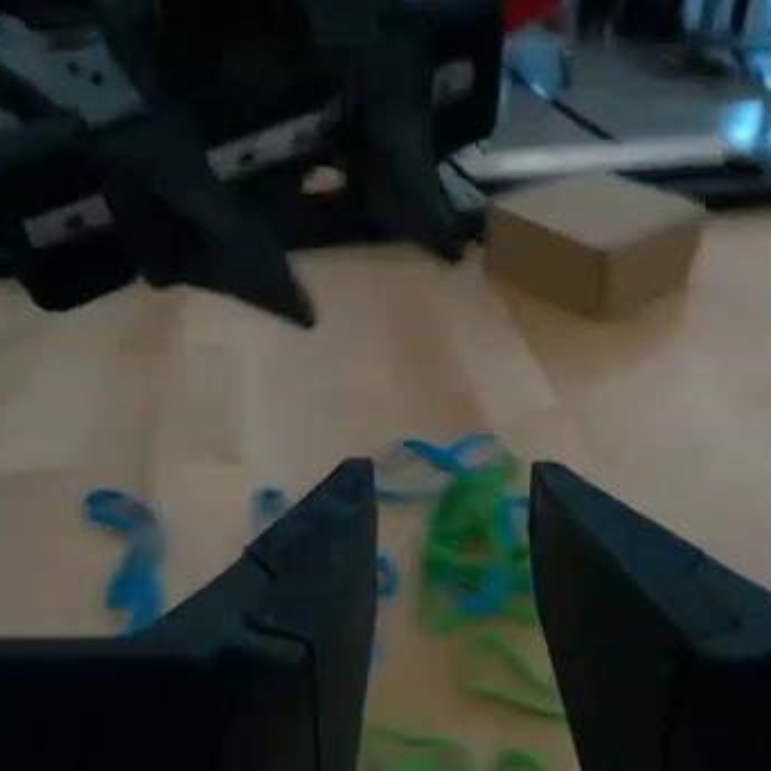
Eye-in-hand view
Depth estimate for the small cardboard box, please. Answer: 0.460 m.
In this image, is the small cardboard box narrower than 0.3 m? (Y/N) Answer: Y.
